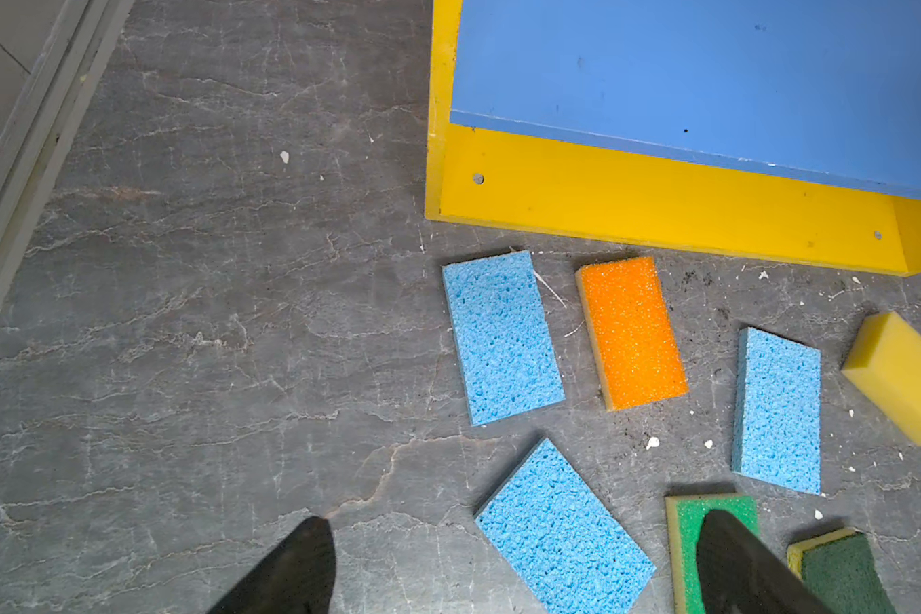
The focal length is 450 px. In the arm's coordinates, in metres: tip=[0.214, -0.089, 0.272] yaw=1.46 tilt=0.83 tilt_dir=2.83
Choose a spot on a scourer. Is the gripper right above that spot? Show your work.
Scourer: pixel (635, 347)
Going straight down, the gripper lands at: (439, 485)
Error right in the image ≈ 0.155 m
Error up in the image ≈ 0.098 m
Image right, in the arm's axes = (cos(yaw), sin(yaw)) = (cos(1.46), sin(1.46)) = (0.111, 0.994)
Image up, in the arm's axes = (-sin(yaw), cos(yaw)) = (-0.994, 0.111)
Move = error right × image right + error up × image up = 0.155 × (0.111, 0.994) + 0.098 × (-0.994, 0.111) = (-0.080, 0.165) m
Goal = tip + move = (0.214, -0.089) + (-0.080, 0.165) = (0.134, 0.076) m
Length of the move = √((-0.080)² + 0.165²) = 0.183 m
Lined up (within 0.02 m)? 0.183 ≥ 0.02, so no
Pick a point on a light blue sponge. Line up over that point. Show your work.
Light blue sponge: pixel (779, 366)
Going straight down, the gripper lands at: (439, 485)
Error right in the image ≈ 0.298 m
Error up in the image ≈ 0.088 m
Image right, in the arm's axes = (cos(yaw), sin(yaw)) = (cos(1.46), sin(1.46)) = (0.111, 0.994)
Image up, in the arm's axes = (-sin(yaw), cos(yaw)) = (-0.994, 0.111)
Move = error right × image right + error up × image up = 0.298 × (0.111, 0.994) + 0.088 × (-0.994, 0.111) = (-0.054, 0.306) m
Goal = tip + move = (0.214, -0.089) + (-0.054, 0.306) = (0.160, 0.217) m
Length of the move = √((-0.054)² + 0.306²) = 0.311 m
Lined up already (within 0.02 m)? 0.311 ≥ 0.02, so no
